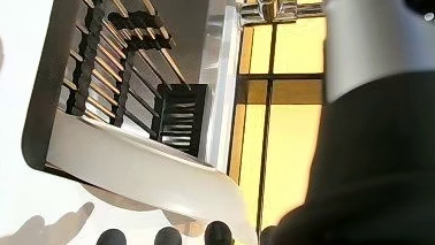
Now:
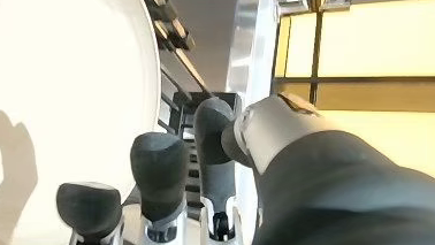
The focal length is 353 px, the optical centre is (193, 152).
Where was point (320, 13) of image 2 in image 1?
[274, 23]
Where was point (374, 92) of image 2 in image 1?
[317, 86]
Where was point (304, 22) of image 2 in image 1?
[263, 30]
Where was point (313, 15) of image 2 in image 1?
[269, 25]
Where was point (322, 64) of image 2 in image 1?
[277, 64]
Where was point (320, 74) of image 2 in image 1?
[275, 71]
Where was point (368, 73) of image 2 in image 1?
[312, 70]
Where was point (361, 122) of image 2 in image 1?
[307, 109]
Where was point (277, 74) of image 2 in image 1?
[242, 71]
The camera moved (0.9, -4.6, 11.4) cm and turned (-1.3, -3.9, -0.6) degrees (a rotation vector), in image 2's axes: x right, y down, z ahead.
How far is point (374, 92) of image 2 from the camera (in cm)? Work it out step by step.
In image 1: (317, 86)
Lens distortion: small
Corrected for the turn = (317, 86) rotated by (1.3, 3.9, 0.6) degrees = (346, 77)
Disparity in x = 346 − 374 = -28 px
Pixels from centre = 346 − 193 = 153 px
Depth = (focal length × move right − pixels from centre × move ahead) ÷ disparity = (353 × 0.9 − 153 × 11.4) ÷ (-28) = (317.7 − 1744.2) ÷ (-28) = -1426.5 ÷ (-28) = 50.9 cm
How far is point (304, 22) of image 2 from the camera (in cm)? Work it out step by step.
In image 1: (263, 30)
Lens distortion: small
Corrected for the turn = (263, 30) rotated by (1.3, 3.9, 0.6) degrees = (290, 20)
Disparity in x = 290 − 304 = -14 px
Pixels from centre = 290 − 193 = 97 px
Depth = (focal length × move right − pixels from centre × move ahead) ÷ disparity = (353 × 0.9 − 97 × 11.4) ÷ (-14) = (317.7 − 1105.8) ÷ (-14) = -788.1 ÷ (-14) = 56.3 cm
